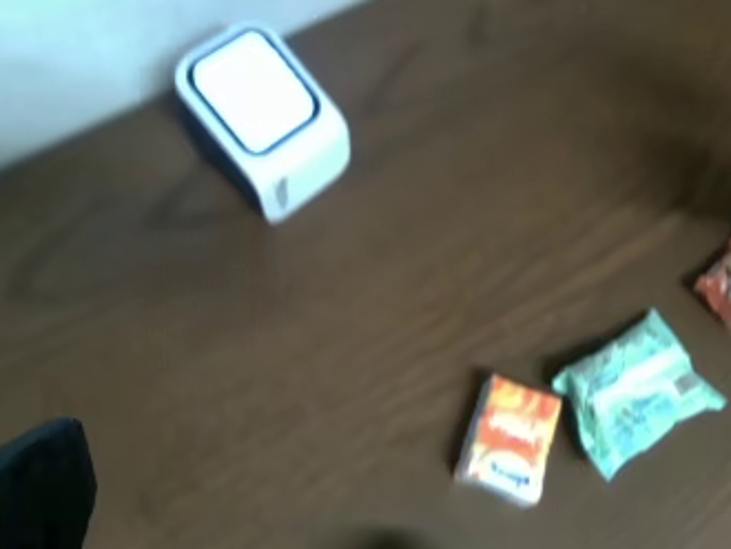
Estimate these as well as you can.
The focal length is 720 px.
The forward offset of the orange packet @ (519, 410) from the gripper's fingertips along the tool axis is 306 millimeters.
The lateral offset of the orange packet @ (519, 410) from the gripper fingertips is 62 millimeters to the right.
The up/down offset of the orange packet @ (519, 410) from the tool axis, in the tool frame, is 268 millimeters down.
